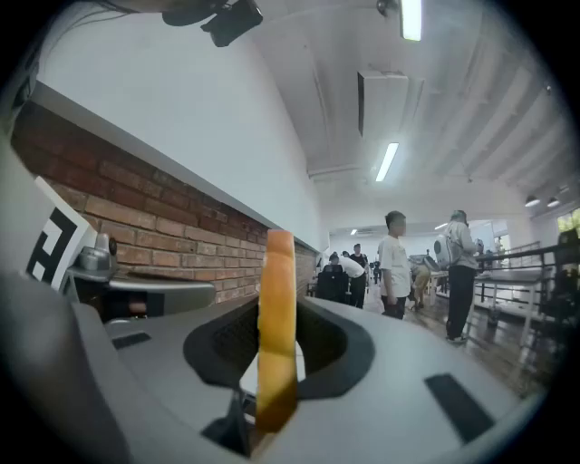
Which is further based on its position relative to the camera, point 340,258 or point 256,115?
point 340,258

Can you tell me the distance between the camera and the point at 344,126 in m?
1.69

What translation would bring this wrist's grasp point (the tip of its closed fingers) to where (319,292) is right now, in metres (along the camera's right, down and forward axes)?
(0.517, 0.896, 1.908)

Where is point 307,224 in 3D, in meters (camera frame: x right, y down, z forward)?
(0.295, -0.108, 1.929)

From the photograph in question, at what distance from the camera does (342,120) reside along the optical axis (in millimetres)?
1604

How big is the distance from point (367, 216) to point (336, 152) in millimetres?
1847

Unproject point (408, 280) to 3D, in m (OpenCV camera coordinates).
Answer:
(1.132, 0.454, 0.990)

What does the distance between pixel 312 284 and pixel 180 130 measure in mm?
2467

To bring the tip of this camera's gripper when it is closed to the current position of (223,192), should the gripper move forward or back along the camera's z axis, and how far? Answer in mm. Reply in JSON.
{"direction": "forward", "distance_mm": 412}

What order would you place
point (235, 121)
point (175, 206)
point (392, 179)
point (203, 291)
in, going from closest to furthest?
point (203, 291), point (175, 206), point (235, 121), point (392, 179)

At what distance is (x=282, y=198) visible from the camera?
1090 mm

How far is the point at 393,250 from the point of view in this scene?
1.10 metres

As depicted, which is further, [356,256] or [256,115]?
[356,256]

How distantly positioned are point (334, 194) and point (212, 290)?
380.3 cm

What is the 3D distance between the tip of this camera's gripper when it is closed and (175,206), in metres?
0.54

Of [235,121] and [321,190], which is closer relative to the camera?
[235,121]

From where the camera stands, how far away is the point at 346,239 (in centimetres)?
471.1

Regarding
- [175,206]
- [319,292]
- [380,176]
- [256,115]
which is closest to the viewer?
[175,206]

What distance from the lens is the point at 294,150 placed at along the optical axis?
1.60 meters

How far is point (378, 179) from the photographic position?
2.45 metres

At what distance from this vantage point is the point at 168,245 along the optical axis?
39.6 centimetres

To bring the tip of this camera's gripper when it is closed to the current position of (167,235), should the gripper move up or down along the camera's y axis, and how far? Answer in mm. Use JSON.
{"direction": "up", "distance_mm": 41}

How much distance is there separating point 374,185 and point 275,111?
10.694ft

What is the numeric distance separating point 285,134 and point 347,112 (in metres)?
1.06

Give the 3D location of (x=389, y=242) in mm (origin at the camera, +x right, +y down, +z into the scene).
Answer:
(992, 102, 1145)

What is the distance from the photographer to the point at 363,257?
121.42 inches

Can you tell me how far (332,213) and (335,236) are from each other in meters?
1.59
